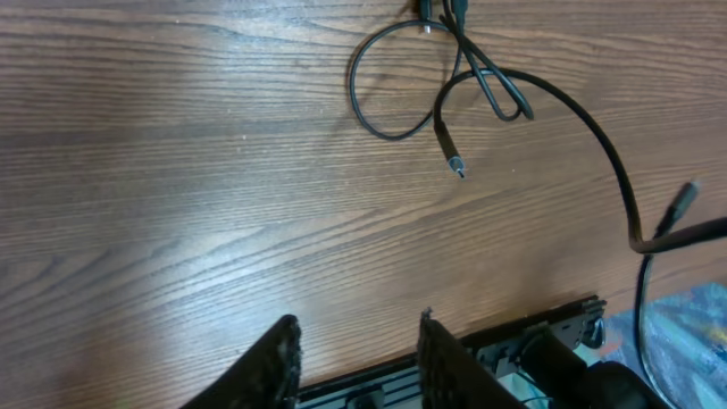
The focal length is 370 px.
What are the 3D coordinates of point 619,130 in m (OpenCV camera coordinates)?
(0.314, -0.092, 0.450)

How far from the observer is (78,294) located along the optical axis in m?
0.28

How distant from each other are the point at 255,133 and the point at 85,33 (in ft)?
0.39

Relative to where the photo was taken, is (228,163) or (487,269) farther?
(487,269)

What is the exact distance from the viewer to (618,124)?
1.462 ft

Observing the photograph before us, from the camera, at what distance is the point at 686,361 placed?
83.9cm

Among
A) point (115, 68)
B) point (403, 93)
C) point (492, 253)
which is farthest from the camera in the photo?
point (492, 253)

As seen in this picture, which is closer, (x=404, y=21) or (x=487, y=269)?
(x=404, y=21)

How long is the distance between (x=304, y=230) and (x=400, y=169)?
4.16 inches

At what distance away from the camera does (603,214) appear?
50.1cm

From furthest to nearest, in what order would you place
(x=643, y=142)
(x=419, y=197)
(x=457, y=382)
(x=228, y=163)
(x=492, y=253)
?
(x=643, y=142)
(x=492, y=253)
(x=419, y=197)
(x=228, y=163)
(x=457, y=382)

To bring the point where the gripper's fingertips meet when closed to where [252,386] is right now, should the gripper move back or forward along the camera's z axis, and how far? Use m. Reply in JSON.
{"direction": "back", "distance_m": 0.036}

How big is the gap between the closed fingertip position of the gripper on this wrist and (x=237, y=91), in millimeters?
233

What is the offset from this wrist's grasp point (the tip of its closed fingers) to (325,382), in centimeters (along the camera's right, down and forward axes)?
(-4.4, 16.8, 32.4)

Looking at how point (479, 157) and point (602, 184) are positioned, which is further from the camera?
point (602, 184)

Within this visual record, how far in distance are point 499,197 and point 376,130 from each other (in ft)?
0.57

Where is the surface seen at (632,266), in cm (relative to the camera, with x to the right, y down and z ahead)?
(42.6, 9.7, 58.2)

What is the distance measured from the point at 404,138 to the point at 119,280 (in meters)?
0.27

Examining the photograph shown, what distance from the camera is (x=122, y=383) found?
1.068ft

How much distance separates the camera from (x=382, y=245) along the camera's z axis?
0.38 m

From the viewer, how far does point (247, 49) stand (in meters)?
0.27

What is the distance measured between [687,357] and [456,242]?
0.82m

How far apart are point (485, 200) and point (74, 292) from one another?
15.20 inches

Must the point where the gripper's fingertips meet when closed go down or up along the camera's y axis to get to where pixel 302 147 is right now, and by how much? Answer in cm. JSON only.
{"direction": "up", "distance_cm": 8.2}

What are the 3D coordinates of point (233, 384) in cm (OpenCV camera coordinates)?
(-2.1, 2.9, 6.0)

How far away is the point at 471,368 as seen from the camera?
2.61 inches

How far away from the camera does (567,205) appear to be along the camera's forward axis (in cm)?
46.4
